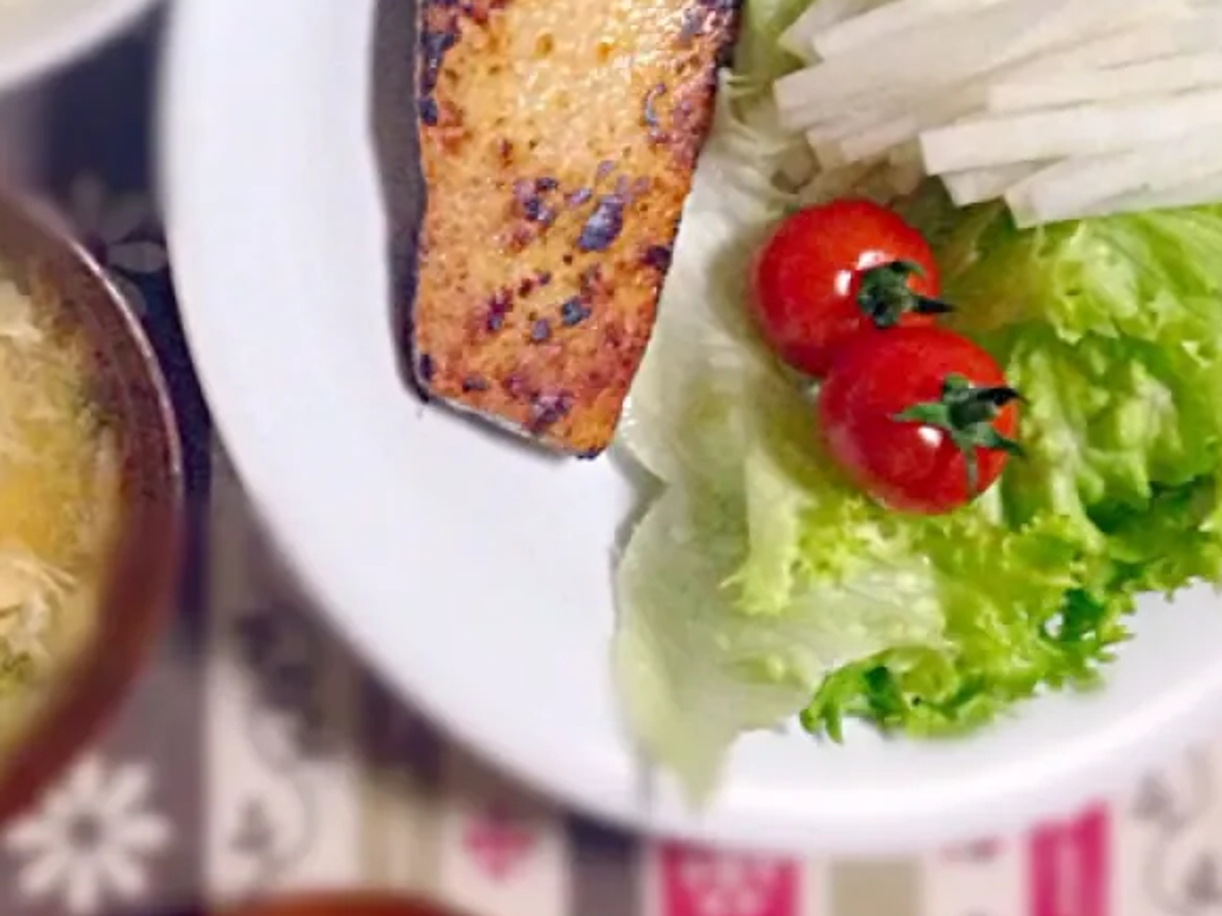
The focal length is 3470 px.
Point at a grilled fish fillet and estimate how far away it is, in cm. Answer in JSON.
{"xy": [560, 83], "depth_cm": 51.6}
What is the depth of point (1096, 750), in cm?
53.5
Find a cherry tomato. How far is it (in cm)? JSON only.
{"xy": [838, 279], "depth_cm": 51.9}
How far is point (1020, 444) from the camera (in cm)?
52.7
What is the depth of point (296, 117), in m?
0.51
